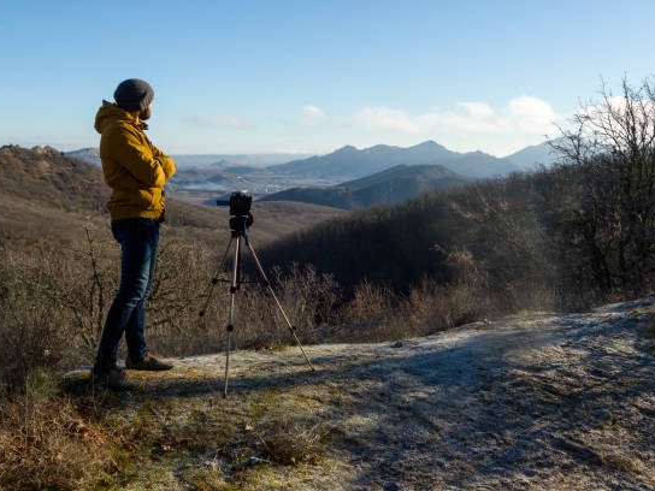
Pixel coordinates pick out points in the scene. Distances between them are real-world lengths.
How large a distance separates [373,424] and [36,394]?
7.18ft

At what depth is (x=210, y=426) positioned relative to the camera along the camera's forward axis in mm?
2972

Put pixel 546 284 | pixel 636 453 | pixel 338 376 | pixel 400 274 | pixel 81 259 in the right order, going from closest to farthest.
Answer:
pixel 636 453, pixel 338 376, pixel 81 259, pixel 546 284, pixel 400 274

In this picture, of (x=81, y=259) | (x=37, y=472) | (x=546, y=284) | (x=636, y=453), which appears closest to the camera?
(x=37, y=472)

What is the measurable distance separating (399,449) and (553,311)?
5689mm

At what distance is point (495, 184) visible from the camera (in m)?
55.8

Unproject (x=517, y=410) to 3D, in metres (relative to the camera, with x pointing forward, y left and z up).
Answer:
(3.32, -1.38, -1.20)

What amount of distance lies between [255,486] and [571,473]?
187 cm

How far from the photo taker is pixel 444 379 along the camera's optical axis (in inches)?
149

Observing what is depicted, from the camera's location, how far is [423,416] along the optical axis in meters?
3.24

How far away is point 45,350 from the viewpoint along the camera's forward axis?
11.3ft

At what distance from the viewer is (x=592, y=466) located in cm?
281

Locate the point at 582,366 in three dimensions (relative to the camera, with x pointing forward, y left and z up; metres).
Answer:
(3.96, -2.20, -1.05)

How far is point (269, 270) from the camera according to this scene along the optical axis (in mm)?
60559

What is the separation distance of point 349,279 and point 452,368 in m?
60.3

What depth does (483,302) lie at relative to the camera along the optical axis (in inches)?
438

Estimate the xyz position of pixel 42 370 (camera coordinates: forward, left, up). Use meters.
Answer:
(3.15, 2.02, -0.88)

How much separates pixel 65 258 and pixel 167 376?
13.8 metres

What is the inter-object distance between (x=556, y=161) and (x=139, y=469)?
15959 millimetres

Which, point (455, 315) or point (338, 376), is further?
point (455, 315)

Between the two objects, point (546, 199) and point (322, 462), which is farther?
point (546, 199)

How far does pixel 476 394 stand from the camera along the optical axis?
3536 mm
